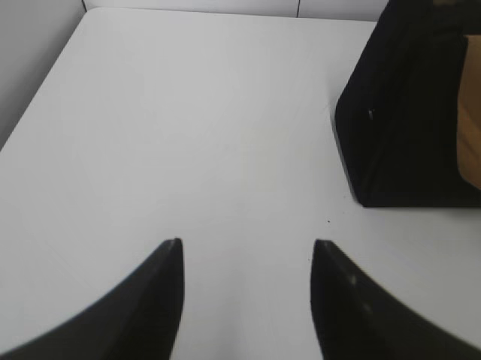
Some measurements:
Relative to the jaws and in their own frame, the bag @ (396, 110) is 0.139 meters right, 0.002 meters up and 0.241 meters forward.
